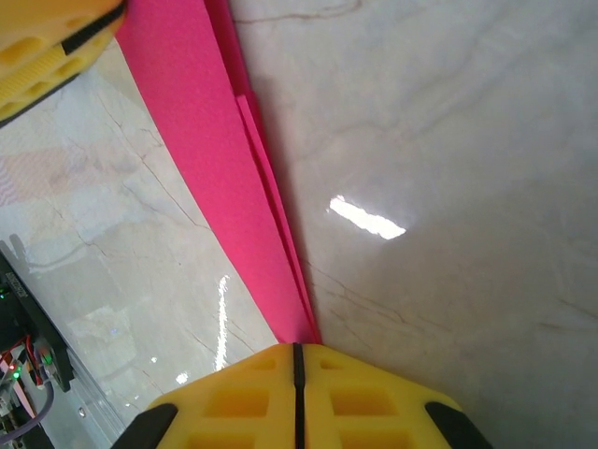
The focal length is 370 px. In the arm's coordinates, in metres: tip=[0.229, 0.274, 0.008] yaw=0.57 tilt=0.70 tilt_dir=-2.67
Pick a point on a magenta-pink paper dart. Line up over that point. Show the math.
Magenta-pink paper dart: pixel (210, 150)
Going straight down, the gripper lands at: (306, 359)
Error right in the picture: about -0.026 m
Error up in the picture: about 0.052 m
Picture right, in the arm's axes = (cos(yaw), sin(yaw)) = (cos(0.57), sin(0.57)) = (0.842, 0.540)
Picture up, in the arm's axes = (-sin(yaw), cos(yaw)) = (-0.540, 0.842)
Move = error right * picture right + error up * picture up = -0.026 * (0.842, 0.540) + 0.052 * (-0.540, 0.842) = (-0.050, 0.030) m
Target = tip + move = (0.229, 0.274) + (-0.050, 0.030) = (0.179, 0.304) m
Distance to move = sqrt((-0.050)^2 + 0.030^2) = 0.058 m
Lined up before moving (within 0.02 m)? 0.058 >= 0.02, so no
